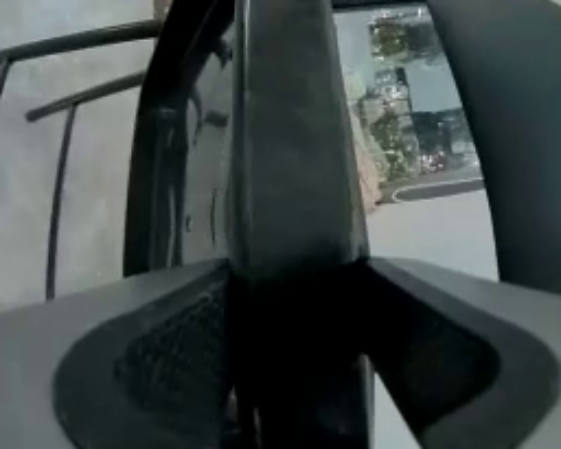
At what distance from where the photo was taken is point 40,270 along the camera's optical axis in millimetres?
639

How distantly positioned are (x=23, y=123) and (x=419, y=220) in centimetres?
88.1

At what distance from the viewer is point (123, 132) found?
0.827m

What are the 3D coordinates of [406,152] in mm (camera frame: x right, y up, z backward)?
(407, 216, -1008)

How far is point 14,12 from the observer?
0.482 meters

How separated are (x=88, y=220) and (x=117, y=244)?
0.331 feet

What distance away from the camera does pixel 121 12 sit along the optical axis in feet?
2.454

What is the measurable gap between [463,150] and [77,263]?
3.607 ft

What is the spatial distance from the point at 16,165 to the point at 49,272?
0.229 m

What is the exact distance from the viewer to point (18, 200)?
1.912ft

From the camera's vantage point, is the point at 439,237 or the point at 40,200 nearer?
the point at 40,200

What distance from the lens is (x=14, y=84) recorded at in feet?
1.733

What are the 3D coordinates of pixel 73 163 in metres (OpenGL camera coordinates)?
(-0.477, 0.110, -0.701)

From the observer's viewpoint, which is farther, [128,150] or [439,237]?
[128,150]

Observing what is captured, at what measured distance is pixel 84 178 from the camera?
0.733 metres

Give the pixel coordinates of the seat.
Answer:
(270, 82)

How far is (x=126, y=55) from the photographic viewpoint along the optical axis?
2.593 ft
